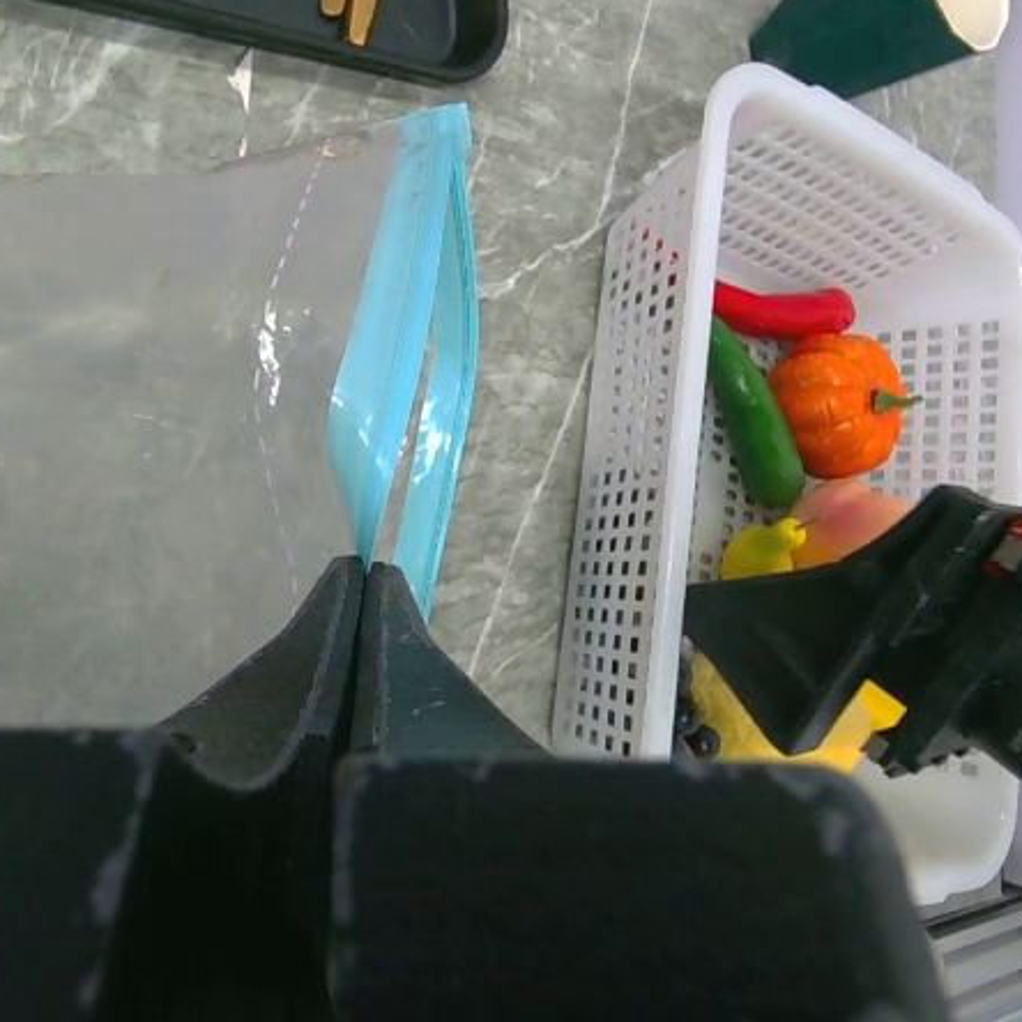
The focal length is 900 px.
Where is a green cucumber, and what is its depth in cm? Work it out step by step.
Pixel: (751, 413)
Edges: (721, 424), (774, 403)
Span in the image = √((774 − 721)² + (424 − 403)²) = 57 px
True span ≈ 2.9 cm
Distance from the camera = focal length × true span / span in the image = 900 × 2.9 / 57 = 45.8 cm
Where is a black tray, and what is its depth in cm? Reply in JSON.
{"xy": [433, 33], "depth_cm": 42.2}
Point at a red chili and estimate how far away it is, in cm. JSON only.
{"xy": [783, 311], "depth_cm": 49.1}
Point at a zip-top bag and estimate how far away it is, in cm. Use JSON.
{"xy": [65, 424], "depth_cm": 32.2}
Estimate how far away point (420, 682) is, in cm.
9.4
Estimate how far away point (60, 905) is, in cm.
3.0
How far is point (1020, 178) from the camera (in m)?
0.708
